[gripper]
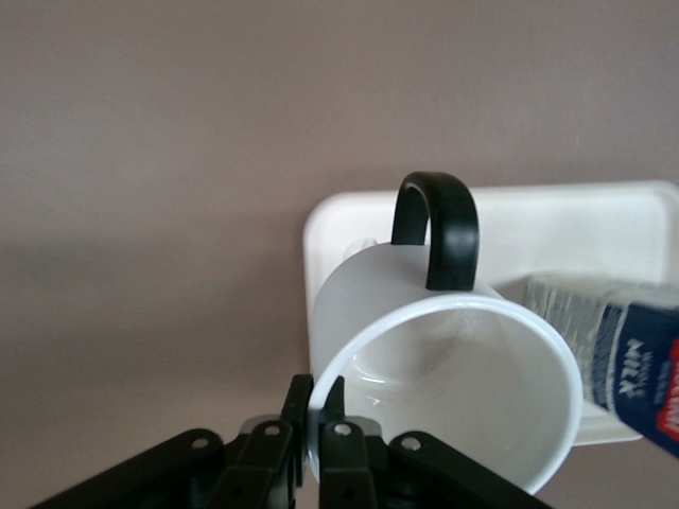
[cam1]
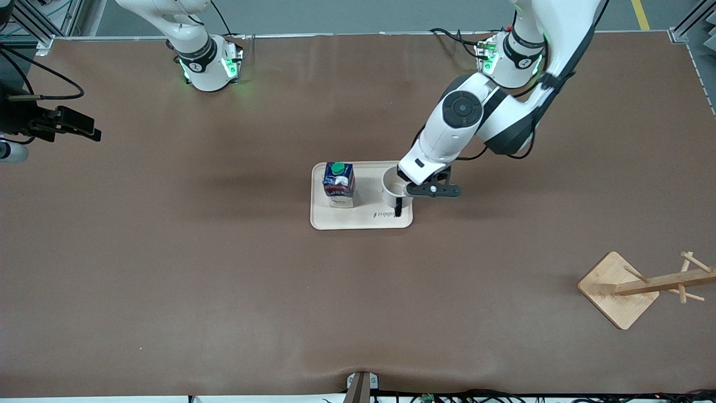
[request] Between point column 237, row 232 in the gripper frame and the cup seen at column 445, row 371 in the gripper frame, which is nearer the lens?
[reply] the cup seen at column 445, row 371 in the gripper frame
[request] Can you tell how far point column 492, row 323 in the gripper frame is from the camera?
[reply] 18.1 centimetres
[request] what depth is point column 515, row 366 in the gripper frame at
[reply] 16.7 centimetres
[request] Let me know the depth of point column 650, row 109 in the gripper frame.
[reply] 32.1 centimetres
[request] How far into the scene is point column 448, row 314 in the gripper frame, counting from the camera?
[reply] 21.0 centimetres
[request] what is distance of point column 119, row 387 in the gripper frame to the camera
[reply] 31.8 centimetres
